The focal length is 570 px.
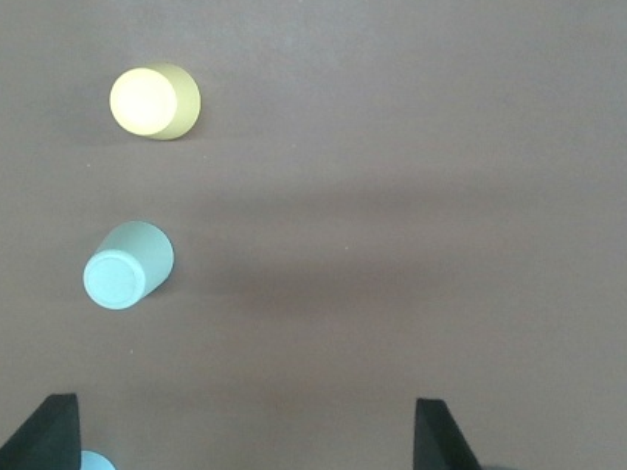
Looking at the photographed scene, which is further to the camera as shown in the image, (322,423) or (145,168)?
(322,423)

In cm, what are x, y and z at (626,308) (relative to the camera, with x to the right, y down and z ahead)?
(33.1, 7.8, 62.1)

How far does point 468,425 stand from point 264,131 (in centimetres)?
39.0

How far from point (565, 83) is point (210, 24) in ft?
1.159

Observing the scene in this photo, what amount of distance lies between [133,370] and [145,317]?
63 mm

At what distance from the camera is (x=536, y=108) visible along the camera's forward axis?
0.568 meters

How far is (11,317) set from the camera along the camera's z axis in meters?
0.598

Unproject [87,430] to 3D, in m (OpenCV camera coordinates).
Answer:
(-0.250, 0.217, 0.631)

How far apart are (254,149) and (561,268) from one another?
0.342 metres

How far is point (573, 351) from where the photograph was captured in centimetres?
63.0

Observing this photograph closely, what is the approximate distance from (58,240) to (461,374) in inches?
17.73

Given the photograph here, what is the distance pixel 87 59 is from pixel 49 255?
206 mm

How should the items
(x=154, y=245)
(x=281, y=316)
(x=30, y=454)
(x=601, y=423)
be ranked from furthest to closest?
(x=601, y=423), (x=281, y=316), (x=154, y=245), (x=30, y=454)

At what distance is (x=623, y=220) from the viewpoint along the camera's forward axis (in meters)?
0.598

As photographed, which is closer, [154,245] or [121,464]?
[154,245]

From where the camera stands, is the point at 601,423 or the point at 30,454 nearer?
the point at 30,454

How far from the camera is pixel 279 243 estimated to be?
591mm

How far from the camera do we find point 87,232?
0.580 metres

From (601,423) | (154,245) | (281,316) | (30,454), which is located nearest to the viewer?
(30,454)

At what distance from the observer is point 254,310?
0.606 metres

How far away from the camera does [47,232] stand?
1.897 feet

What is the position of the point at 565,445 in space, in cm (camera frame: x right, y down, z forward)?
(28.0, 23.4, 65.6)

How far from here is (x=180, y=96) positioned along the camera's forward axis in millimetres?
492
